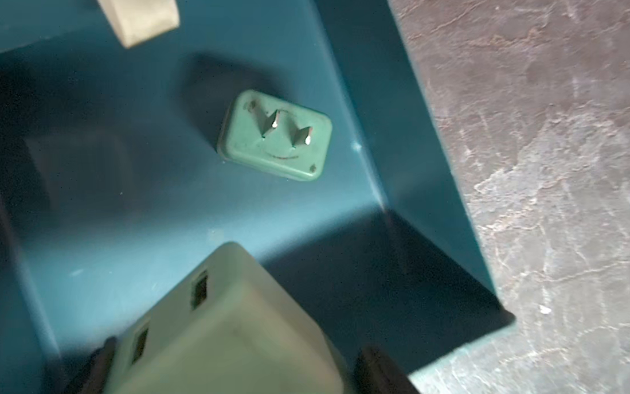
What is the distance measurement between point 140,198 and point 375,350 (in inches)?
5.06

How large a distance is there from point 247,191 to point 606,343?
0.721ft

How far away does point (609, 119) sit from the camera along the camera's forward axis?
262 millimetres

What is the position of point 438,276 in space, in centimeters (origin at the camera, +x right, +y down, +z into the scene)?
(5.5, 3.3, 20.1)

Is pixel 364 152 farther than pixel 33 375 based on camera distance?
Yes

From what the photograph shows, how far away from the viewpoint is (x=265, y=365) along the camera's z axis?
0.252 feet

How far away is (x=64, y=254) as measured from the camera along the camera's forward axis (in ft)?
0.546

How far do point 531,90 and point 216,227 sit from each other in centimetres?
19.4

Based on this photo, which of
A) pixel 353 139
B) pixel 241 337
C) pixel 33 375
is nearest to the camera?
pixel 241 337

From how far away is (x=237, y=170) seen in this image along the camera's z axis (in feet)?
0.628

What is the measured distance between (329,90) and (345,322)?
4.26 inches

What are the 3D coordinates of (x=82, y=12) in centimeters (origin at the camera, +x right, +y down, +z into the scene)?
(-6.4, -4.7, 9.1)

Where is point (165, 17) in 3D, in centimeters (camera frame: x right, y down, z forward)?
(-3.1, -3.5, 7.2)

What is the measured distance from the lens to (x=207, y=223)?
18.8cm

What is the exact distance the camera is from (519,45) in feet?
0.794

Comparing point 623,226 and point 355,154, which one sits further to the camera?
point 623,226

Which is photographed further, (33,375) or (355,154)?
(355,154)

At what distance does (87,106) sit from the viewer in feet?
0.540

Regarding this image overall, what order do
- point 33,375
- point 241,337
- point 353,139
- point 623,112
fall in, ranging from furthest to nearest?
point 623,112, point 353,139, point 33,375, point 241,337

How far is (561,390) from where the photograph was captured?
25.7 cm

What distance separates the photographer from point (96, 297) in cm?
17.3

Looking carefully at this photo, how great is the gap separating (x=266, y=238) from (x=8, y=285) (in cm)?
11.8

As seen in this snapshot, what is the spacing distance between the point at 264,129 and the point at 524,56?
0.177 meters
